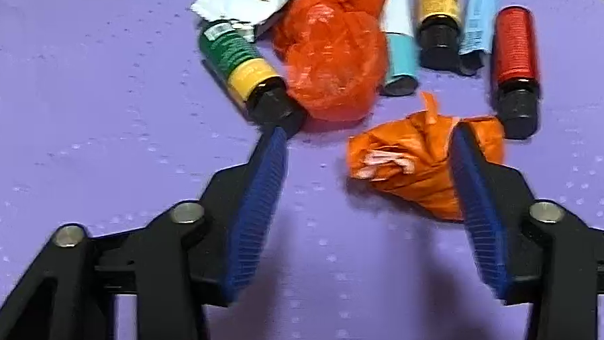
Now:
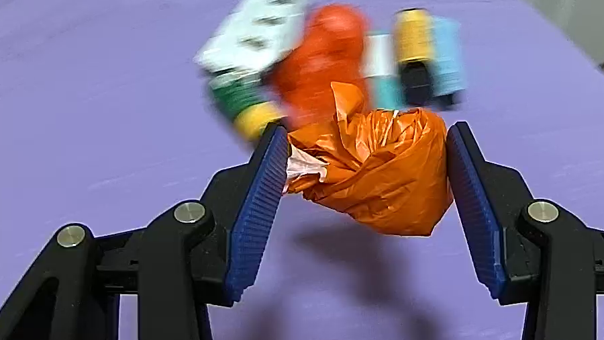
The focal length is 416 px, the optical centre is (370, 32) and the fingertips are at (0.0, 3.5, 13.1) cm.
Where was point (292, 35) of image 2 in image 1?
out of view
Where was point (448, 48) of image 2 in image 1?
[474, 5]
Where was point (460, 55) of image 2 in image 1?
[487, 14]
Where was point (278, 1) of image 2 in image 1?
out of view
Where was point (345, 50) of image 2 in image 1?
out of view
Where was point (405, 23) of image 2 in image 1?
out of view
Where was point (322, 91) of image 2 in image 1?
[332, 46]
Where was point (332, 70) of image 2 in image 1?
[340, 21]
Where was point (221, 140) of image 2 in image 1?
[216, 97]
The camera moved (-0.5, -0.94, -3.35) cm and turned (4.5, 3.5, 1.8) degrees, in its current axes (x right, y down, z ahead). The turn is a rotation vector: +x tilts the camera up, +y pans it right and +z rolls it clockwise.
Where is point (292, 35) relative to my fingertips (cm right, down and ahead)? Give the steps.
Match in image 1: out of view, so can't triangulate
Estimated depth ~ 25.0 cm
Right of the camera = (x - centre x) * depth / focal length = (292 - 370) * 25.0 / 416 = -4.7 cm
Down from the camera = (y - centre y) * depth / focal length = (35 - 32) * 25.0 / 416 = 0.2 cm
From the fingertips = (right, down, depth) - fingertips = (-4.7, 0.2, 25.0) - (0.0, 3.5, 13.1) = (-4.7, -3.3, 11.9) cm
Is that point where the fingertips would close? no
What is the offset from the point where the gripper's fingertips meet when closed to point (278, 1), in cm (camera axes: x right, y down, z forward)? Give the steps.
Match in image 1: out of view, so can't triangulate
Estimated depth ~ 32.1 cm
Right of the camera ~ -7.3 cm
Down from the camera ~ -2.5 cm
From the fingertips = (right, down, depth) - fingertips = (-7.3, -2.5, 32.1) - (0.0, 3.5, 13.1) = (-7.3, -6.0, 19.0) cm
Is that point where the fingertips would close? no
